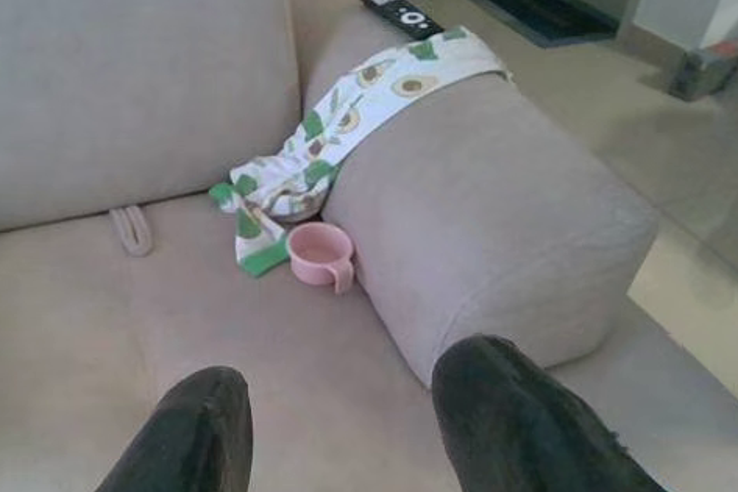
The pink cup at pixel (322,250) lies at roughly 75.0 centimetres from the camera.
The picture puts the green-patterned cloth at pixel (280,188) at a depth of 81.8 centimetres.
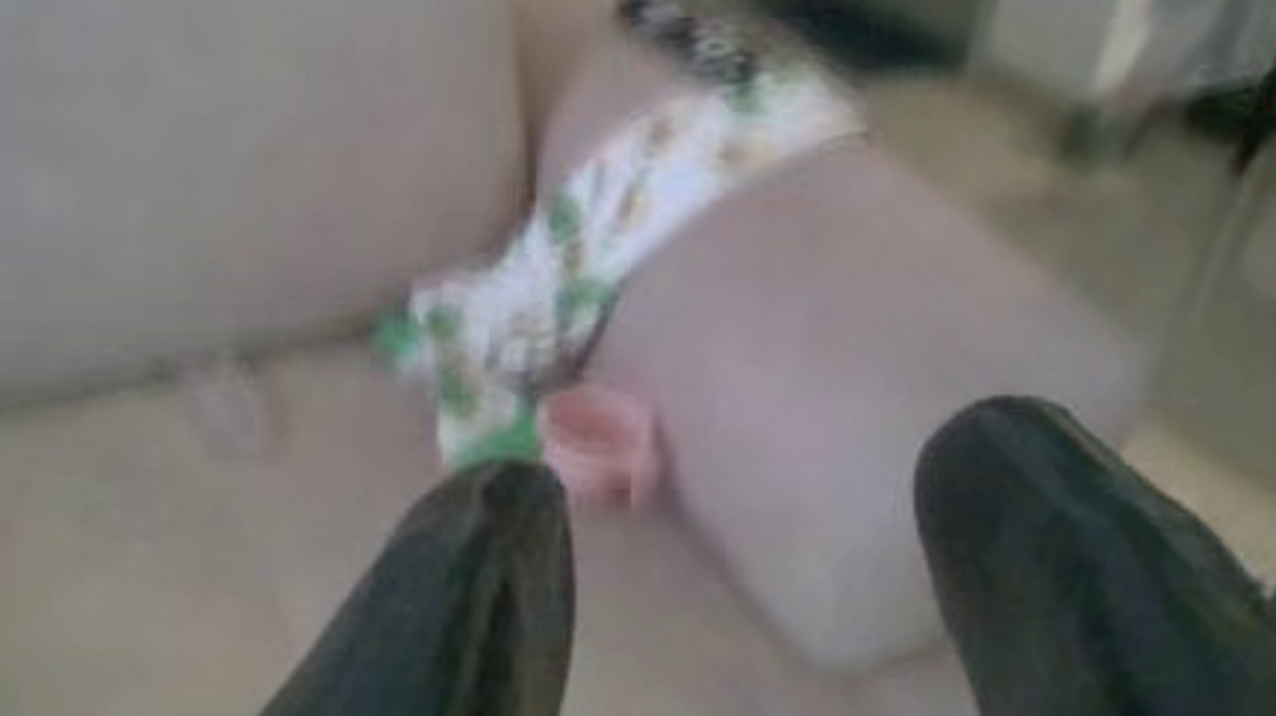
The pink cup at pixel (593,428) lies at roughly 79.6 centimetres from the camera.
